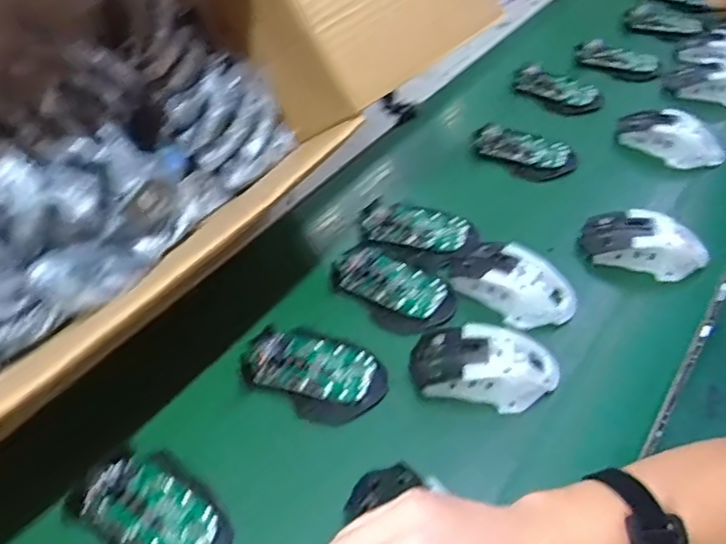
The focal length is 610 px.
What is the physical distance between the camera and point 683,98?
2.447ft

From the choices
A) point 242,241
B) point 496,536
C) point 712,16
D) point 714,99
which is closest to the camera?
point 496,536

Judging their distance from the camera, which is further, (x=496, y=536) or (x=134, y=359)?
(x=134, y=359)

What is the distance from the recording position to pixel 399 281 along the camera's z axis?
0.56 m

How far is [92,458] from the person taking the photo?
0.72 meters

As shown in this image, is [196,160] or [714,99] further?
[714,99]

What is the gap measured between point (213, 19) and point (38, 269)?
288 millimetres

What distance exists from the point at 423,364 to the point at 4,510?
484 millimetres

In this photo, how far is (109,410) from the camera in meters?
0.74

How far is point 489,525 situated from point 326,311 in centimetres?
26.9

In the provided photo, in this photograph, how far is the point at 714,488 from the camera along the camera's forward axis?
347 millimetres

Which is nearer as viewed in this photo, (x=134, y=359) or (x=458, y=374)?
(x=458, y=374)

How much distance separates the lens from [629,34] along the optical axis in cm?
87.1

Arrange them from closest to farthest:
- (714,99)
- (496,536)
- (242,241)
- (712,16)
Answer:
1. (496,536)
2. (242,241)
3. (714,99)
4. (712,16)

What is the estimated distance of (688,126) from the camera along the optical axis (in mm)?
643

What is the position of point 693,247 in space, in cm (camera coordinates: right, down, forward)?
(30.7, -2.3, 54.9)

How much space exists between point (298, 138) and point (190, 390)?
0.819 ft

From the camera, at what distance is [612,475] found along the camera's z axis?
360 mm

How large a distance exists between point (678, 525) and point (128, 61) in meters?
0.50

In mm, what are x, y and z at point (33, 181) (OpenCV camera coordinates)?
(-219, -61, 426)

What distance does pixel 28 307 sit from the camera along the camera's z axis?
17.47 inches

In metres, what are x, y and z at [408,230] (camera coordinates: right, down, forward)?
(0.044, -0.040, 0.591)

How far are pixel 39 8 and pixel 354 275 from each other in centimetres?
33.2
